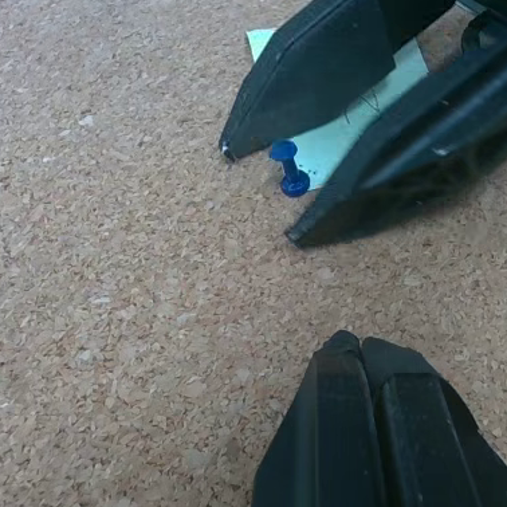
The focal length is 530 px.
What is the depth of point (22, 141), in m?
0.142
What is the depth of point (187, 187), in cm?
13.3
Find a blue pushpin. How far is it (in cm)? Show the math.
Pixel: (295, 181)
Edge pixels: (280, 142), (299, 195)
Apparent size = √((299 - 280)² + (195 - 142)²) = 56 px
True size ≈ 1.4 cm
Distance from the camera = focal length × true size / apparent size = 530 × 1.4 / 56 = 13.2 cm
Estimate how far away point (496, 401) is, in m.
0.102
